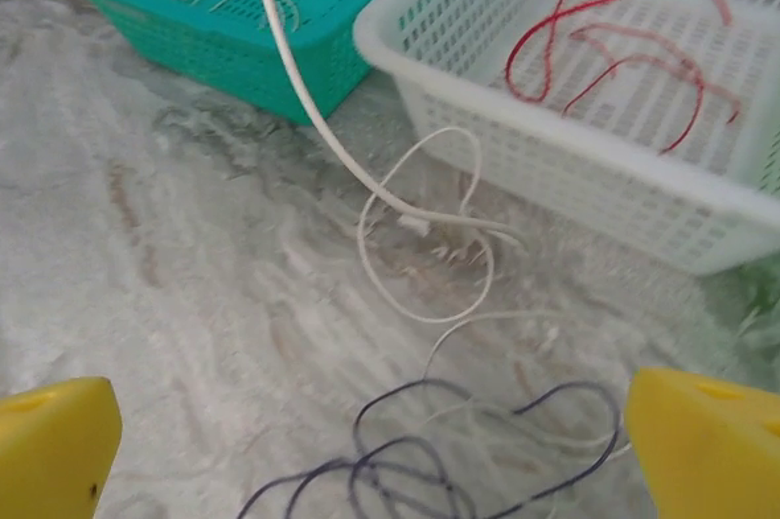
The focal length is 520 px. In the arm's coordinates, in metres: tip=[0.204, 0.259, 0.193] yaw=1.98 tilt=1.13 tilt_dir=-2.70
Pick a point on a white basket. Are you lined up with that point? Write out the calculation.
White basket: pixel (706, 202)
Where the gripper would land if lowered vertically: below the picture
Offset right in the picture ≈ 0.128 m
Offset up in the picture ≈ 0.095 m
Picture right, in the arm's axes = (cos(yaw), sin(yaw)) = (cos(1.98), sin(1.98)) = (-0.398, 0.917)
Picture up, in the arm's axes = (-sin(yaw), cos(yaw)) = (-0.917, -0.398)
Move = offset right × picture right + offset up × picture up = 0.128 × (-0.398, 0.917) + 0.095 × (-0.917, -0.398) = (-0.138, 0.080) m
New position = tip + move = (0.204, 0.259) + (-0.138, 0.080) = (0.066, 0.339) m
Length of the move = √((-0.138)² + 0.080²) = 0.160 m
Lined up (within 0.02 m)? 0.160 ≥ 0.02, so no
